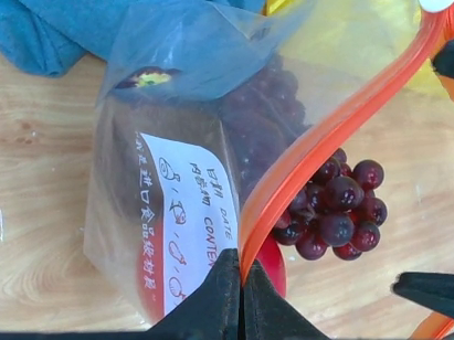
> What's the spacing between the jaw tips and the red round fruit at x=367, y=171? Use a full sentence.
The straight-line distance between the gripper tips and the red round fruit at x=367, y=171 is 12.2 centimetres.
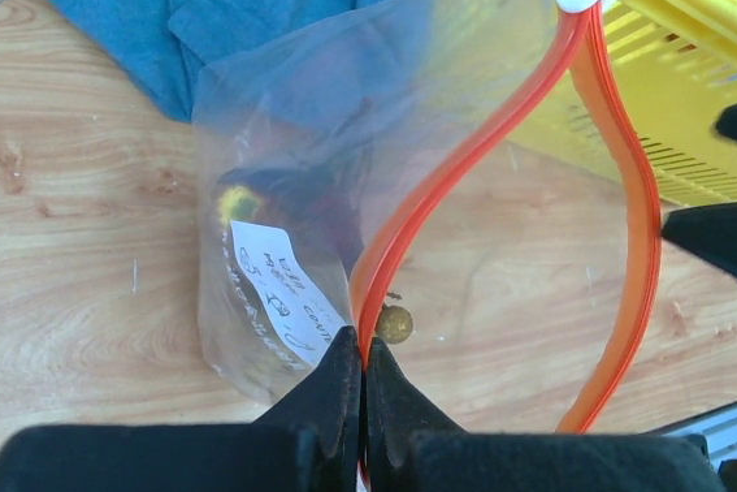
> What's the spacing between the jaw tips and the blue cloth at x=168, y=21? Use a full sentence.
The straight-line distance between the gripper tips and the blue cloth at x=168, y=21 is 28.7 centimetres.
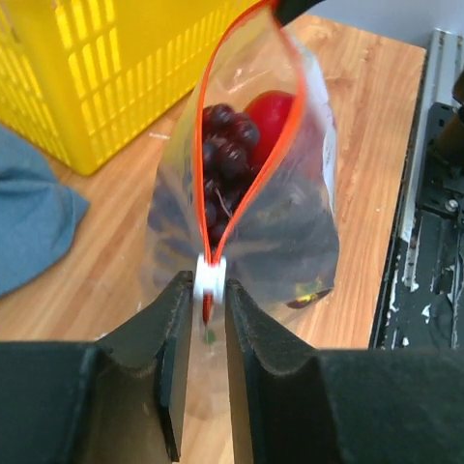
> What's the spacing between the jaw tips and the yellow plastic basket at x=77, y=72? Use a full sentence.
The straight-line distance between the gripper tips and the yellow plastic basket at x=77, y=72 is 23.6 centimetres.
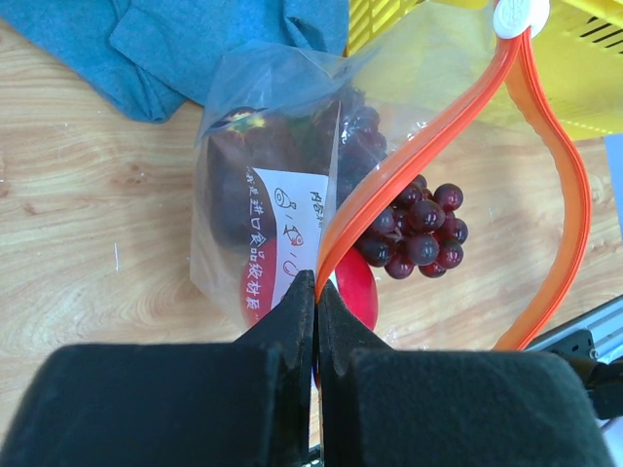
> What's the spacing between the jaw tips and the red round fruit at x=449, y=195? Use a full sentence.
The straight-line distance between the gripper tips and the red round fruit at x=449, y=195 is 12.3 centimetres.
